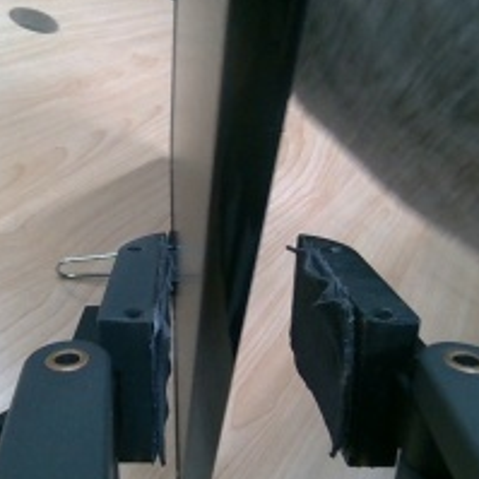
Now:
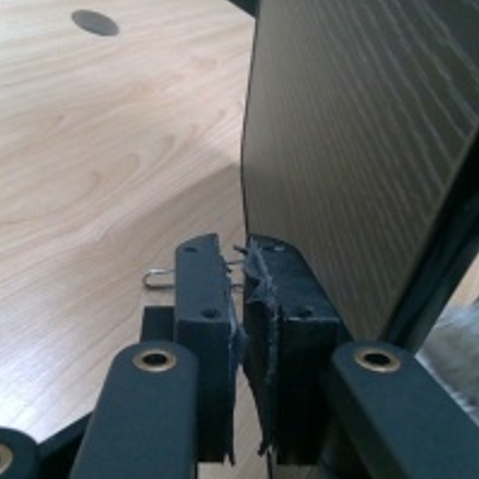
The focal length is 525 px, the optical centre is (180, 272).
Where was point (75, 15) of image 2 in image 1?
[13, 12]
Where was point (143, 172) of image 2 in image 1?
[69, 164]
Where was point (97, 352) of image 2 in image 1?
[2, 340]
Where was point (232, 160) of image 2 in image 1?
[162, 153]
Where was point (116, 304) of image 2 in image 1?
[28, 293]
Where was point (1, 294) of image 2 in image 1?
out of view
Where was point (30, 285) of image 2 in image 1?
out of view
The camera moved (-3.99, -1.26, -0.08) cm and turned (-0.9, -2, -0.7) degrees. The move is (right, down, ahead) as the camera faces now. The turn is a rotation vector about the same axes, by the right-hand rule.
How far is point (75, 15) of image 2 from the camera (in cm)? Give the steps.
Same point in image 1: (13, 12)
Lens distortion: small
Corrected for the turn = (13, 12) rotated by (0.9, 2, 0.7) degrees = (35, 2)
Disparity in x = 35 - 75 = -40 px
Pixels from centre = 35 - 180 = -145 px
Depth = (focal length · move right - pixels from centre · move ahead) / disparity = (525 · (-3.99) - (-145) · (-0.08)) / (-40) = (-2094.75 - 11.6) / (-40) = -2106.35 / (-40) = 52.7 cm
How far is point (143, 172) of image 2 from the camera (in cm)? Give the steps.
Same point in image 1: (69, 164)
Lens distortion: small
Corrected for the turn = (69, 164) rotated by (0.9, 2, 0.7) degrees = (89, 155)
Disparity in x = 89 - 143 = -54 px
Pixels from centre = 89 - 180 = -91 px
Depth = (focal length · move right - pixels from centre · move ahead) / disparity = (525 · (-3.99) - (-91) · (-0.08)) / (-54) = (-2094.75 - 7.28) / (-54) = -2102.03 / (-54) = 38.9 cm
